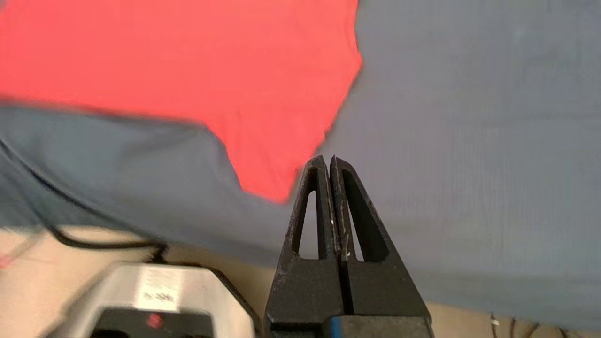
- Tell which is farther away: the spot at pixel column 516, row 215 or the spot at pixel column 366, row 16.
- the spot at pixel column 366, row 16
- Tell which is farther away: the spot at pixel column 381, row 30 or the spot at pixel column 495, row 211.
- the spot at pixel column 381, row 30
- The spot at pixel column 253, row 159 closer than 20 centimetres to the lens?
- no
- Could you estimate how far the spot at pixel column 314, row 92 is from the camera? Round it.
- 49 centimetres
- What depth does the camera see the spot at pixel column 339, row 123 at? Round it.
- 48 centimetres
